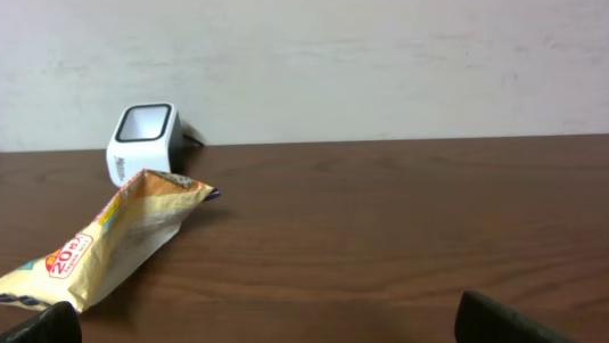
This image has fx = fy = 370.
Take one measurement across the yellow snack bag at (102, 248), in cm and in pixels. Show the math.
True size ≈ 17.8 cm
Edge pixels: (25, 307), (194, 180)
Apparent size = √((194 − 25)² + (307 − 180)²) = 211 px
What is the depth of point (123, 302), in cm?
33.6
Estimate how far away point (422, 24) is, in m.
0.509
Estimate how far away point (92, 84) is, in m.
0.608
